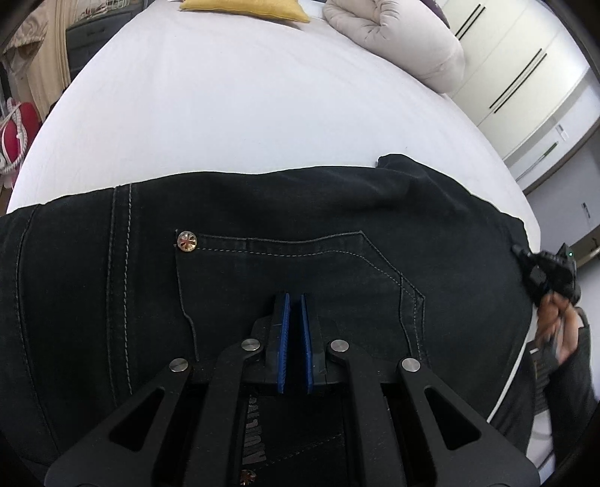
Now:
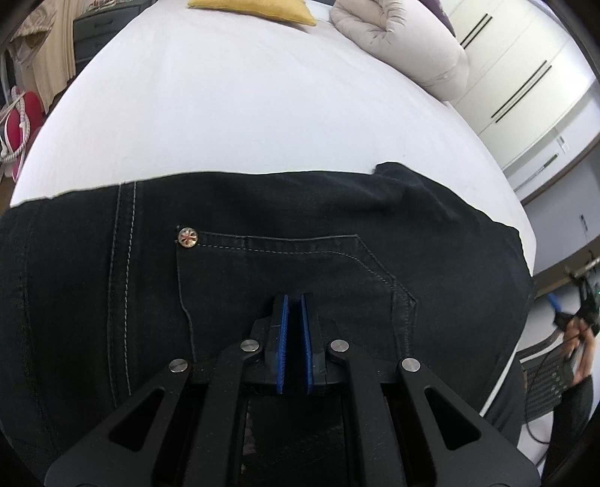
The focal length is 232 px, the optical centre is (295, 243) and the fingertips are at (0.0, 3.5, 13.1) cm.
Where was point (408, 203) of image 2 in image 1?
[414, 196]
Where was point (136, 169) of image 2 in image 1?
[135, 171]
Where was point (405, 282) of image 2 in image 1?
[412, 279]
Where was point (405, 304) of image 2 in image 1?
[413, 301]
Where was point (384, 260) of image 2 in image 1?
[390, 258]
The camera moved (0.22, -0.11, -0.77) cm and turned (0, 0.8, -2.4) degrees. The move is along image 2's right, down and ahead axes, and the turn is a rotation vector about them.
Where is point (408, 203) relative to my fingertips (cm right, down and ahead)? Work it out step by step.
In image 1: (414, 196)
Lens distortion: too large to triangulate
Estimated depth ≈ 19.3 cm
Right of the camera ≈ 10.4 cm
Down from the camera ≈ -3.7 cm
From the fingertips = (right, down, depth) - fingertips = (10.4, -3.7, 19.3) - (0.0, 3.5, 13.1) = (10.4, -7.2, 6.2) cm
Between the fingers? no
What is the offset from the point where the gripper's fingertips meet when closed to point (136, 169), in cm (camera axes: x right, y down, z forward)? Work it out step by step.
In image 1: (135, 171)
Lens distortion: too large to triangulate
Estimated depth ≈ 14.5 cm
Right of the camera ≈ -12.5 cm
Down from the camera ≈ -5.8 cm
From the fingertips = (right, down, depth) - fingertips = (-12.5, -5.8, 14.5) - (0.0, 3.5, 13.1) = (-12.5, -9.3, 1.4) cm
Between the fingers? no
